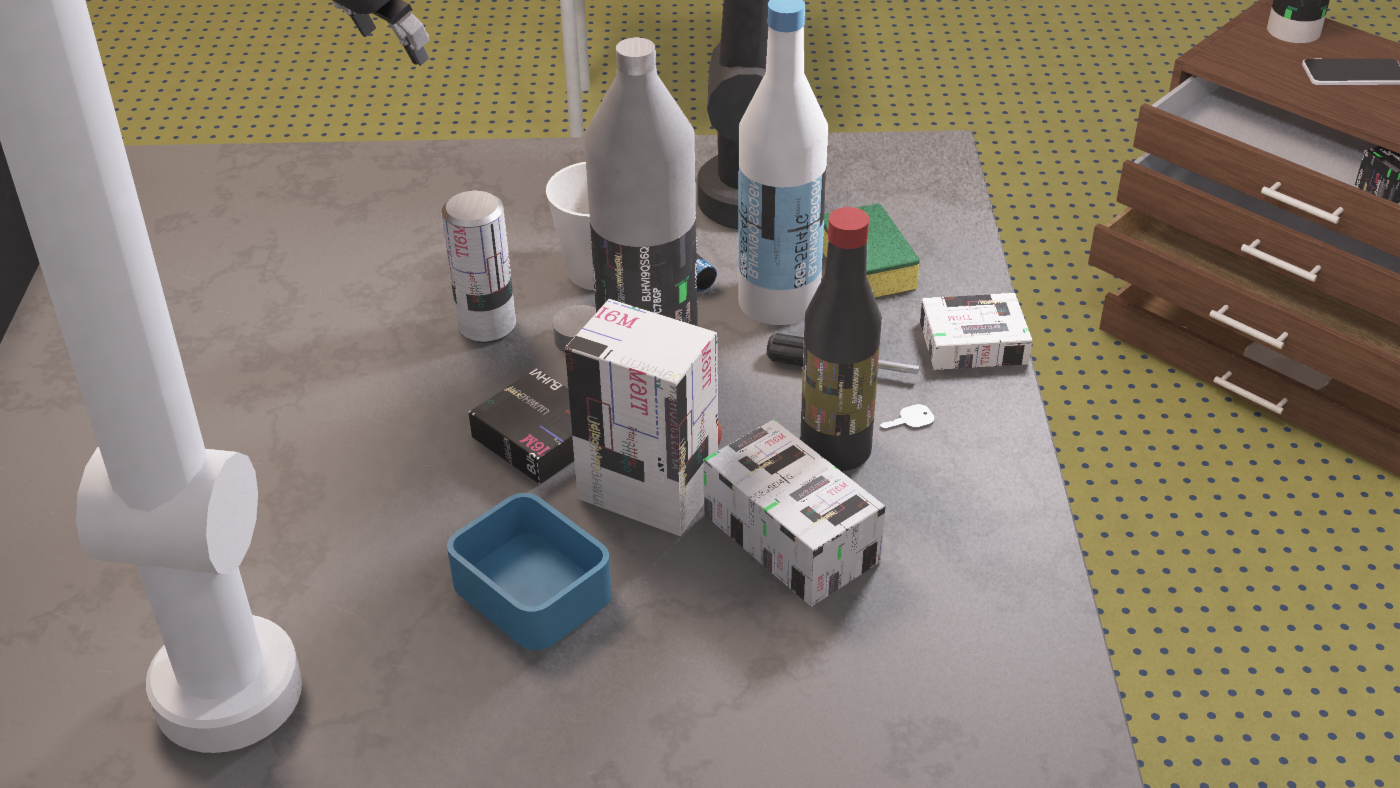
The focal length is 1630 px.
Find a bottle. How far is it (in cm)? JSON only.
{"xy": [781, 180], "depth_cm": 138.8}
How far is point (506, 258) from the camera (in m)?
1.434
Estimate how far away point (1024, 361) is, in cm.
144.1
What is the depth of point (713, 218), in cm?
160.7
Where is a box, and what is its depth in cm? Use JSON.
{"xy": [793, 511], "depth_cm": 122.2}
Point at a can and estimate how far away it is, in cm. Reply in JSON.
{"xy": [479, 265], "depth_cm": 141.5}
